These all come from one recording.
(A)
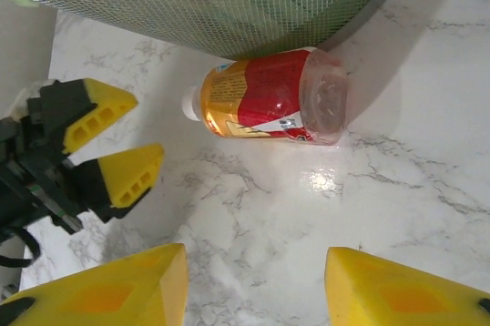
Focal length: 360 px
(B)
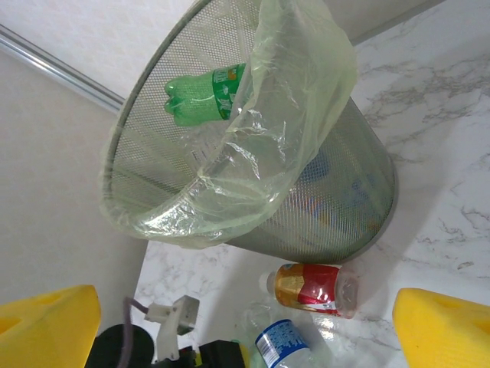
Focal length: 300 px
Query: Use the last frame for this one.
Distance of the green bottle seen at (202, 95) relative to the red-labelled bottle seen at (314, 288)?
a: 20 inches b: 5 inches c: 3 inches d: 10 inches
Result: d
